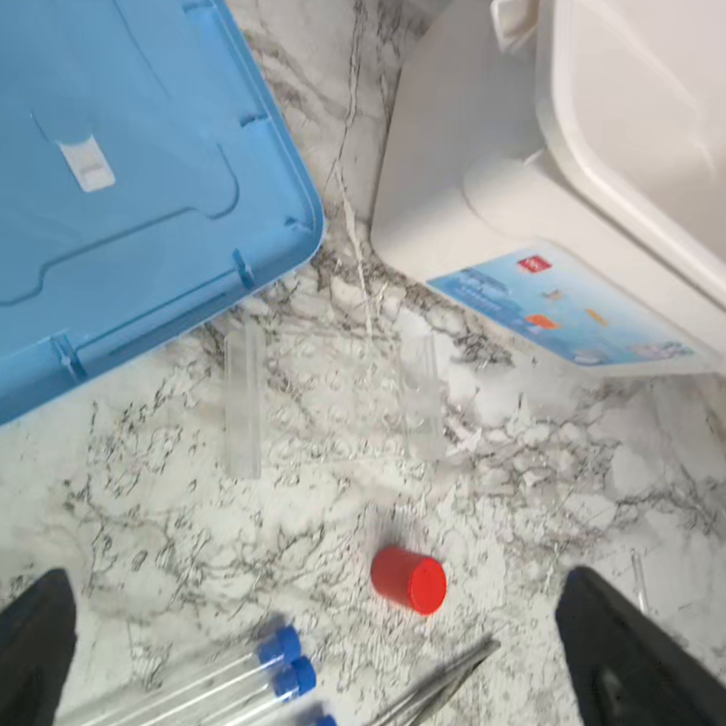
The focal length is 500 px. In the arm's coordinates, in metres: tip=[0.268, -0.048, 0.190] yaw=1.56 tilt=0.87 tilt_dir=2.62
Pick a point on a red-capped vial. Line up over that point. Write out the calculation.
Red-capped vial: pixel (406, 582)
Going straight down, the gripper lands at: (122, 515)
Offset right in the image ≈ 0.149 m
Offset up in the image ≈ -0.038 m
Image right, in the arm's axes = (cos(yaw), sin(yaw)) = (cos(1.56), sin(1.56)) = (0.011, 1.000)
Image up, in the arm's axes = (-sin(yaw), cos(yaw)) = (-1.000, 0.011)
Move = offset right × image right + offset up × image up = 0.149 × (0.011, 1.000) + (-0.038) × (-1.000, 0.011) = (0.040, 0.149) m
Target = tip + move = (0.268, -0.048) + (0.040, 0.149) = (0.308, 0.101) m
Length of the move = √(0.040² + 0.149²) = 0.154 m
Lined up already (within 0.02 m)? 0.154 ≥ 0.02, so no
